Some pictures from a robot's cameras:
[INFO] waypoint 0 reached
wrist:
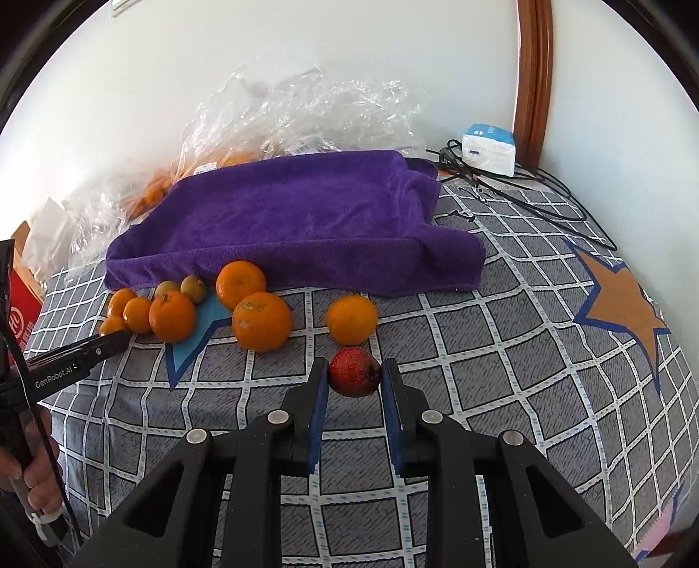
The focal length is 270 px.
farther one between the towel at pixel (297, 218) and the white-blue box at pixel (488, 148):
the white-blue box
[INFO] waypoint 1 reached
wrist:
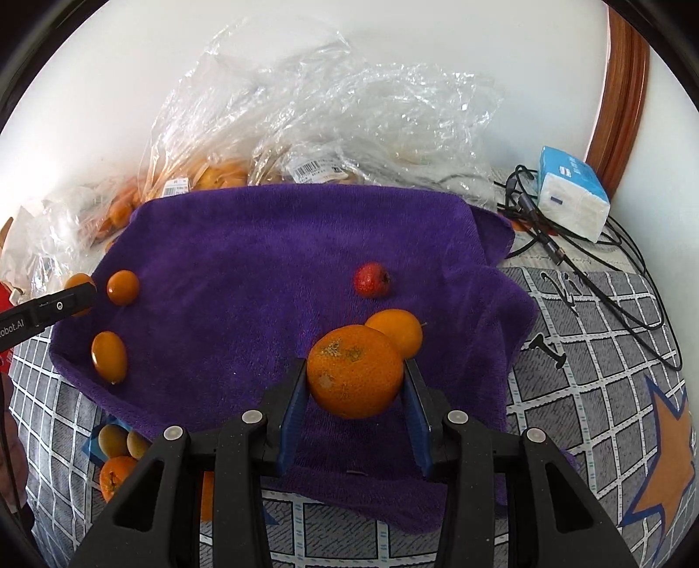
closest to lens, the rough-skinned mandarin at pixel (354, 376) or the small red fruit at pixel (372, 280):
the rough-skinned mandarin
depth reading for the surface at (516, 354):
12.7 centimetres
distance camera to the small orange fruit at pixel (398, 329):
13.5 centimetres
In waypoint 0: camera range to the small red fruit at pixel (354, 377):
10.6 centimetres
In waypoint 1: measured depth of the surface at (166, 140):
24.4 centimetres
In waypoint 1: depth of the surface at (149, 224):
21.6 centimetres
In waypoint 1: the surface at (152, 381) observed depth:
14.0 centimetres
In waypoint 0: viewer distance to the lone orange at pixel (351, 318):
16.4 centimetres
